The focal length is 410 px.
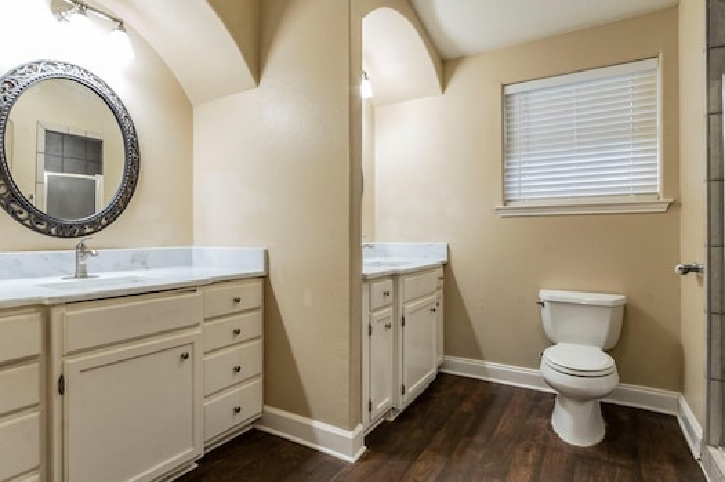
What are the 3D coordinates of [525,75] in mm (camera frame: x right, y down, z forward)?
(1077, -1101, 2745)

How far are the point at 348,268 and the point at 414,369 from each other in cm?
90

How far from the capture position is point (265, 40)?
2140 millimetres

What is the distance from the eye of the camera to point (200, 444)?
5.82 ft

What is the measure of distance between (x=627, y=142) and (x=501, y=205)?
793 mm

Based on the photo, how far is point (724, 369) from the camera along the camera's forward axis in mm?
1777

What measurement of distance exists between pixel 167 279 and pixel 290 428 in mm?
968

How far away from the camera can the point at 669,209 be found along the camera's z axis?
2380mm

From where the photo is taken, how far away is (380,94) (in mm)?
3075

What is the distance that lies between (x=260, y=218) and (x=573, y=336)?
1921 mm

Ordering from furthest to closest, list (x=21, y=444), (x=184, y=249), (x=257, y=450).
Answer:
(x=184, y=249)
(x=257, y=450)
(x=21, y=444)

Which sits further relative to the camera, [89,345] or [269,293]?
[269,293]

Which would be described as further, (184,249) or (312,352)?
(184,249)

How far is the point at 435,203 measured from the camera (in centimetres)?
301

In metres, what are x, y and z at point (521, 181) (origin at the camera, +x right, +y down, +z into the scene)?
(1.07, -0.40, 2.82)

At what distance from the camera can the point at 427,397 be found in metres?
2.58

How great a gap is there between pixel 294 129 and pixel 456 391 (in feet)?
6.25

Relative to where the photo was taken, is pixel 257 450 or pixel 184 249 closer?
pixel 257 450

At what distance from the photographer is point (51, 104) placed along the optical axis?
182cm

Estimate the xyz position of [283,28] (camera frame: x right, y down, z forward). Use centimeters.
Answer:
(-41, -110, 208)

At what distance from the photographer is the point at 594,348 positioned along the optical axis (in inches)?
88.8

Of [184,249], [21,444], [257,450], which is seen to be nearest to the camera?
[21,444]

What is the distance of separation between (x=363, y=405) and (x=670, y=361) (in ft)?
5.88
